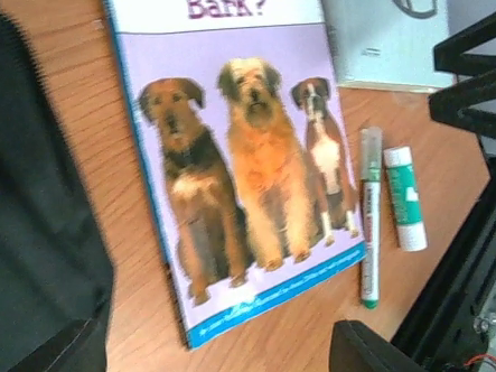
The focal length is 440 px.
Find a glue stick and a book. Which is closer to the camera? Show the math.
Glue stick: at (396, 158), depth ≈ 34.0 cm
Book: at (213, 6), depth ≈ 24.9 cm
Depths: 24.9 < 34.0
Answer: book
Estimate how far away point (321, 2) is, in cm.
31.0
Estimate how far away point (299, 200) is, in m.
0.28
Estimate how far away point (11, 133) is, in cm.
15.4
